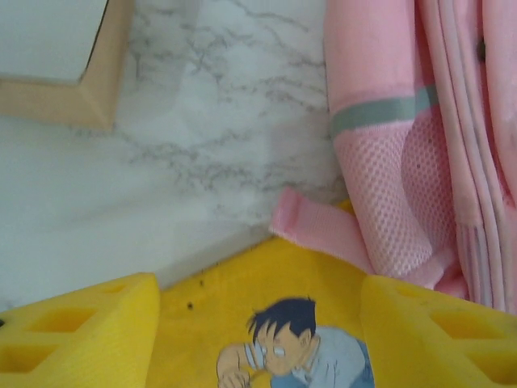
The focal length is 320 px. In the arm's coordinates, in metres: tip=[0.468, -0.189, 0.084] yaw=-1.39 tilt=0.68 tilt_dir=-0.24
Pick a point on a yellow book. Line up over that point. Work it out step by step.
Yellow book: pixel (275, 323)
Spot straight below the gripper: (221, 264)
Error right in the image ≈ 0.026 m
Error up in the image ≈ -0.028 m
Image right, in the arm's axes = (cos(yaw), sin(yaw)) = (cos(-1.39), sin(-1.39)) = (0.180, -0.984)
Image up, in the arm's axes = (-sin(yaw), cos(yaw)) = (0.984, 0.180)
Move = error right · image right + error up · image up = 0.026 · (0.180, -0.984) + (-0.028) · (0.984, 0.180) = (-0.023, -0.031) m
Goal = tip + move = (0.468, -0.189) + (-0.023, -0.031) = (0.445, -0.220) m
Length of the move = √((-0.023)² + (-0.031)²) = 0.039 m
Already lined up (within 0.02 m)? 0.039 ≥ 0.02, so no
